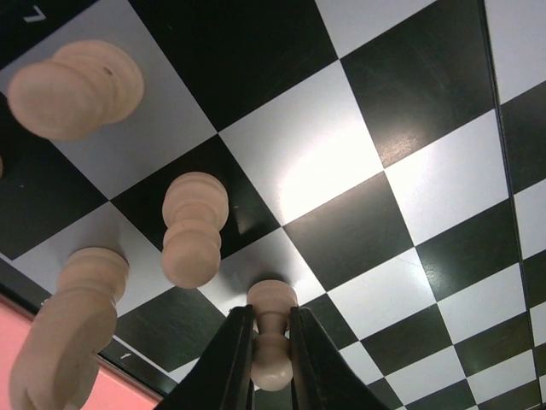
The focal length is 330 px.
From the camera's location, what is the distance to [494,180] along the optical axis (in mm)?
97

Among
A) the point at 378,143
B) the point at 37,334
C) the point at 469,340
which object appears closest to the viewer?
the point at 37,334

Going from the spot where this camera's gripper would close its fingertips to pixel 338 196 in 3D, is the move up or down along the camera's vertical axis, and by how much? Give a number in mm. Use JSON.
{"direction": "up", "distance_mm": 37}

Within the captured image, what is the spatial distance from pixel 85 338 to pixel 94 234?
2.8 cm

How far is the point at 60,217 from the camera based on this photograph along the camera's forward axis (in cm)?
8.1

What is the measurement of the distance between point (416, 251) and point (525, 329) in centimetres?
8.1

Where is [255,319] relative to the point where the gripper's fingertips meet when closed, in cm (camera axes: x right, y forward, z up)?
(-0.5, 0.0, 0.2)

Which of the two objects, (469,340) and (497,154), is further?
(469,340)

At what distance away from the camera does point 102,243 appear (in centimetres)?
8.7

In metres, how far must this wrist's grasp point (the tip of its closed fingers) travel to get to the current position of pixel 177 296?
0.030

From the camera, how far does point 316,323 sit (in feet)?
0.259

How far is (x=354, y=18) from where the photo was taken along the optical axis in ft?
0.228

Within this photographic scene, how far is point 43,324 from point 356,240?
0.262 feet

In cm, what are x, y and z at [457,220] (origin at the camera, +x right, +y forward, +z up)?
(5.8, 10.3, -0.4)

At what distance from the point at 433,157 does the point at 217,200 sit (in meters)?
0.059

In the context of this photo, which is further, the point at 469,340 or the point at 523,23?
the point at 469,340

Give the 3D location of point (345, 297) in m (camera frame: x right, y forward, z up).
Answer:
(0.025, 0.112, -0.030)

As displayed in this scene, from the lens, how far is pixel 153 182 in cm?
8.1

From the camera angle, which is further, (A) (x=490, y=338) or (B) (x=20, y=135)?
(A) (x=490, y=338)

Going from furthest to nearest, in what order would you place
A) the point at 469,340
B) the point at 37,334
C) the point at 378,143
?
the point at 469,340 > the point at 378,143 > the point at 37,334

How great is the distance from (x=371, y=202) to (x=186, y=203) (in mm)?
51

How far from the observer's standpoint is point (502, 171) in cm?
9.5

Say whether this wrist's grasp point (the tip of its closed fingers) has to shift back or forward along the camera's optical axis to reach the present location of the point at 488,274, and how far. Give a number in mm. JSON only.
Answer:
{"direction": "forward", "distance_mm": 23}

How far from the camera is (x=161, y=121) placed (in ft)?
0.242

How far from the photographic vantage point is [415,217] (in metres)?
0.099

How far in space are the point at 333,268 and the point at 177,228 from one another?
56 millimetres

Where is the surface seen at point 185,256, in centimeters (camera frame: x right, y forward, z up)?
(-1.5, 6.1, -0.9)
